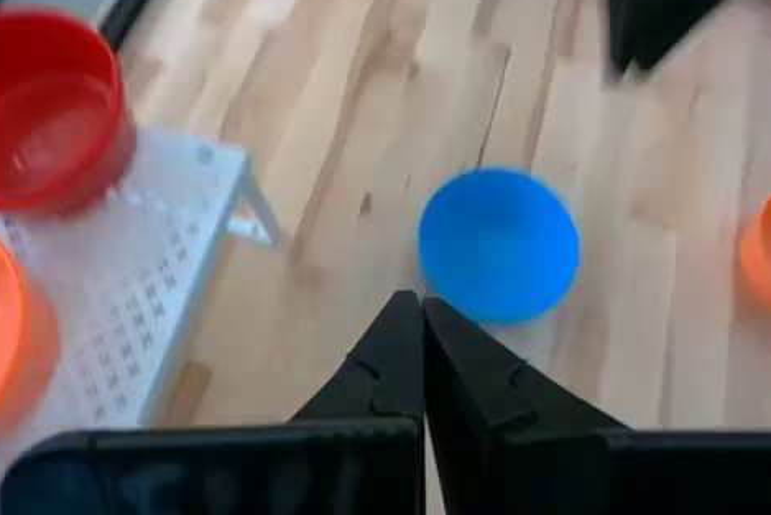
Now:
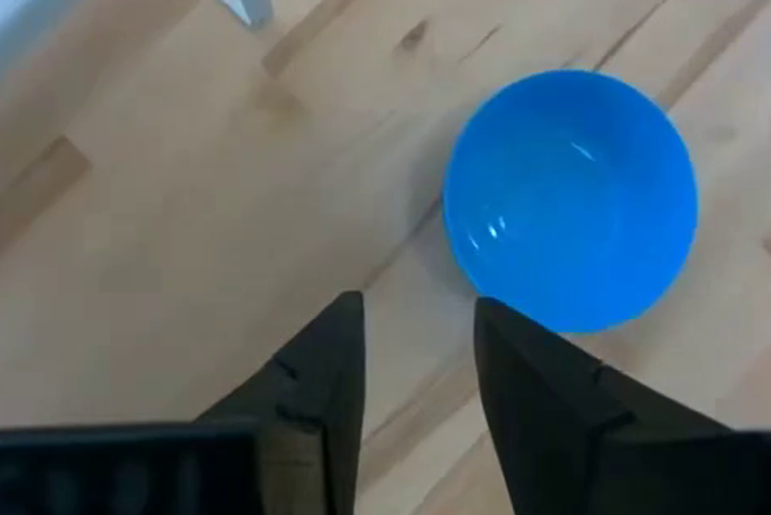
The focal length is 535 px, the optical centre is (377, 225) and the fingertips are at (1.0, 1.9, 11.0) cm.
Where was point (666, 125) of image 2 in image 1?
[531, 183]
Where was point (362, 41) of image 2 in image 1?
[338, 221]
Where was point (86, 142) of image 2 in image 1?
[205, 356]
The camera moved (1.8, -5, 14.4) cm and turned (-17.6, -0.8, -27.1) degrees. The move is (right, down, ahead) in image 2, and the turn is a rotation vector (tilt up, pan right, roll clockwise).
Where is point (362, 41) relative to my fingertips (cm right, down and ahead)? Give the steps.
Match in image 1: (338, 221)
Lens distortion: small
Corrected for the turn = (338, 221) rotated by (17.6, 0.8, 27.1) degrees = (390, 40)
Shift in x = 390 − 362 = 28 px
Pixels from centre = 390 − 377 = 13 px
Depth = (focal length × move right − pixels from centre × move ahead) ÷ shift = (535 × 1.8 − 13 × 14.4) ÷ 28 = (963 − 187.2) ÷ 28 = 775.8 ÷ 28 = 27.7 cm
Right of the camera = (x − centre x) × depth ÷ focal length = (362 − 377) × 27.7 ÷ 535 = -0.8 cm
Down from the camera = (y − centre y) × depth ÷ focal length = (41 − 225) × 27.7 ÷ 535 = -9.5 cm
Offset = (right, down, depth) − fingertips = (-0.8, -9.5, 27.7) − (1.0, 1.9, 11.0) = (-1.8, -11.4, 16.7) cm
Would closing now pinch that exact spot? no
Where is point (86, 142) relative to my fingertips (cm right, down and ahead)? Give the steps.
Match in image 1: (205, 356)
Lens distortion: small
Corrected for the turn = (205, 356) rotated by (17.6, 0.8, 27.1) degrees = (211, 105)
Shift in x = 211 − 86 = 125 px
Pixels from centre = 211 − 377 = -166 px
Depth = (focal length × move right − pixels from centre × move ahead) ÷ shift = (535 × 1.8 − (-166) × 14.4) ÷ 125 = (963 − (-2390.4)) ÷ 125 = 3353.4 ÷ 125 = 26.8 cm
Right of the camera ≈ -14.8 cm
Down from the camera ≈ -4.2 cm
Offset = (right, down, depth) − fingertips = (-14.8, -4.2, 26.8) − (1.0, 1.9, 11.0) = (-15.8, -6.1, 15.8) cm
Would closing now pinch that exact spot? no
